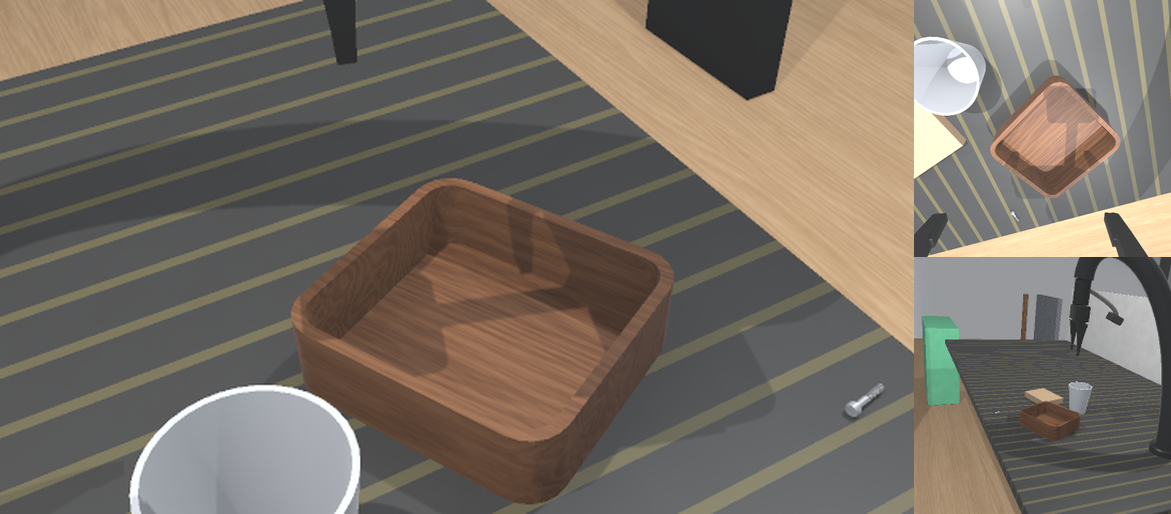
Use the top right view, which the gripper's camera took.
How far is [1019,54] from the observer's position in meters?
0.334

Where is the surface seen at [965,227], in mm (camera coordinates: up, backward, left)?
(-210, -473, 163)

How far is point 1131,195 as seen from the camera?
0.452 metres

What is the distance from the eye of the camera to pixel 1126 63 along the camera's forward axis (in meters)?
0.345

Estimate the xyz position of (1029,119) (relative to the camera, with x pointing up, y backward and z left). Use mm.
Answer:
(15, -374, 22)

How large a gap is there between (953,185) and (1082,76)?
1.016ft

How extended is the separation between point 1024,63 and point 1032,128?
10.8cm

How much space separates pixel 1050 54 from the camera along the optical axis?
335mm

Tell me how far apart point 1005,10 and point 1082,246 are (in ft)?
4.790

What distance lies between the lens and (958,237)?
19.07 inches

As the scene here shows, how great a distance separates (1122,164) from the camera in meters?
0.421

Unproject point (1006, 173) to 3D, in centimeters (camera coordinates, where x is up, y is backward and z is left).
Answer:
(-8.4, -42.0, 6.7)

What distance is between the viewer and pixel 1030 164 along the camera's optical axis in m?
0.410

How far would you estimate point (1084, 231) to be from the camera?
4.451 ft

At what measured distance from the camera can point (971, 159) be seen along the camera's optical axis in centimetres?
40.6

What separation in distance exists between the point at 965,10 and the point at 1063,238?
1379 mm

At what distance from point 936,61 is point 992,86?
8.6 centimetres
